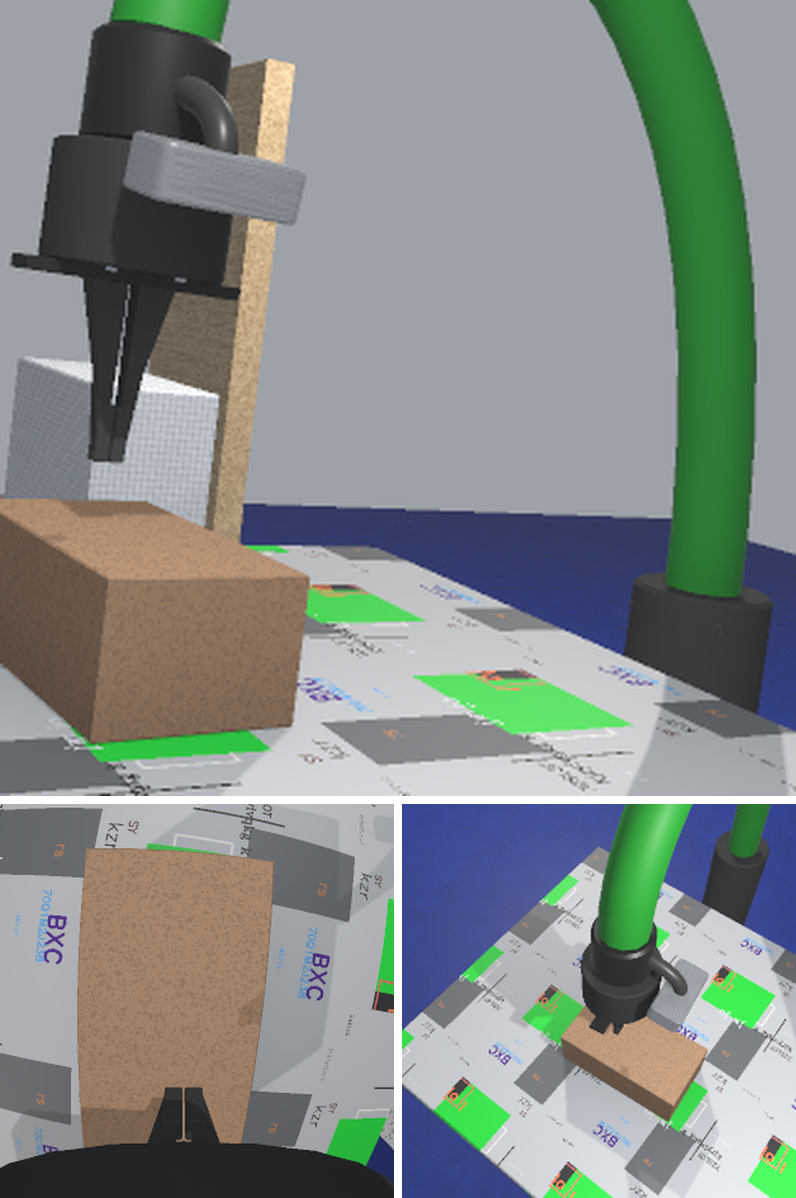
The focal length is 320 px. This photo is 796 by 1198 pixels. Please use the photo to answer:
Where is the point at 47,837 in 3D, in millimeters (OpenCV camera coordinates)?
(-102, -112, 180)

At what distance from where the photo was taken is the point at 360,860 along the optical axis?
0.651ft

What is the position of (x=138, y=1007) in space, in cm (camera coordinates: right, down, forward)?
(-2.7, 0.3, 14.3)

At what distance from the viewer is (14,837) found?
0.177 meters

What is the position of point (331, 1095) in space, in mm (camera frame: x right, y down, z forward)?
(109, 76, 232)

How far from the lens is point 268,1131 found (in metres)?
0.233

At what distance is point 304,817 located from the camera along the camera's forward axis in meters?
0.190

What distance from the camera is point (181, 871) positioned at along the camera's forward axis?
133 millimetres

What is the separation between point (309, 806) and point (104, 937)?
17.5 cm

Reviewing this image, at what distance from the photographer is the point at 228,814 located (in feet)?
0.613

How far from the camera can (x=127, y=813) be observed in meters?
0.182

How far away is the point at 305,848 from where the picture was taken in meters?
0.195

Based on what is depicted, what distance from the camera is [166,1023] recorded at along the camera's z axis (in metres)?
0.145
